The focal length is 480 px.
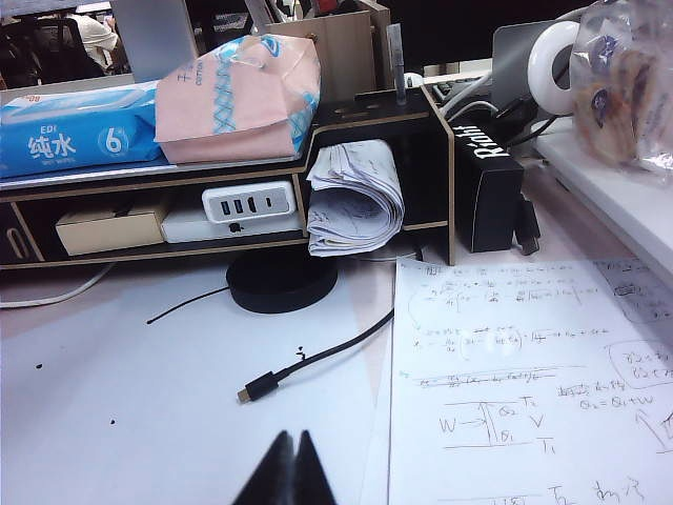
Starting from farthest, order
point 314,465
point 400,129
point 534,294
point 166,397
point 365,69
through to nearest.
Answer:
point 365,69 > point 400,129 > point 534,294 > point 166,397 > point 314,465

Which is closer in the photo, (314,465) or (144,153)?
(314,465)

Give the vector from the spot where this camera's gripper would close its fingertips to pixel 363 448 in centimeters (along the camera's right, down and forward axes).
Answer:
(2.1, 7.6, 17.8)

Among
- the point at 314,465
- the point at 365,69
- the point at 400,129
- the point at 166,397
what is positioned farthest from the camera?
the point at 365,69

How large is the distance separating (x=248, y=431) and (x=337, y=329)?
10.6cm

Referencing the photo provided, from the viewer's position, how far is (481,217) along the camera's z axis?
42.5 cm

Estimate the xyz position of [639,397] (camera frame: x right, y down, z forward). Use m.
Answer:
(0.174, 0.086, 0.281)

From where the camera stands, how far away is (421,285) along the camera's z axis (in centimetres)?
40.8

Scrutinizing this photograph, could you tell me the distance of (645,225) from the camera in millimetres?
342

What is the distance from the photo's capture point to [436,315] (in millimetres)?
370

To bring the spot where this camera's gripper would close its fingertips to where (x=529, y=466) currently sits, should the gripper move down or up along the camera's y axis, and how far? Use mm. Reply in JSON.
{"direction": "down", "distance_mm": 75}

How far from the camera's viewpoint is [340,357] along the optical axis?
13.47 inches

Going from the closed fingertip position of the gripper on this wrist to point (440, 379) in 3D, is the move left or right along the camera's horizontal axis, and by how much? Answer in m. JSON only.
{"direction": "right", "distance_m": 0.072}

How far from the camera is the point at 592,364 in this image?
1.009 feet

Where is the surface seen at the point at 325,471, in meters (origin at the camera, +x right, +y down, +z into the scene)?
(-0.009, 0.121, 0.262)

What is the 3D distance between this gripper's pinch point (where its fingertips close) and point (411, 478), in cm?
18.2

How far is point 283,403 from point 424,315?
0.422 ft

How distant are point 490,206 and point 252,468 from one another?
0.28 metres

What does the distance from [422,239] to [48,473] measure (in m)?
0.35

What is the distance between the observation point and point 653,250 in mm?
330

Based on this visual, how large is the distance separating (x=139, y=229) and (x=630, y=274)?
41.9 cm

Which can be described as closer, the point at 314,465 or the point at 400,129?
the point at 314,465

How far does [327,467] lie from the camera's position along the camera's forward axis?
26.5cm

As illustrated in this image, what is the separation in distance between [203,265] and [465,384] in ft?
0.95

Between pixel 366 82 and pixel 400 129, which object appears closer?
pixel 400 129

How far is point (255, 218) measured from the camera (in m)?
0.41

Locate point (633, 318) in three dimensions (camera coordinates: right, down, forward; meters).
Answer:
(0.207, 0.048, 0.341)
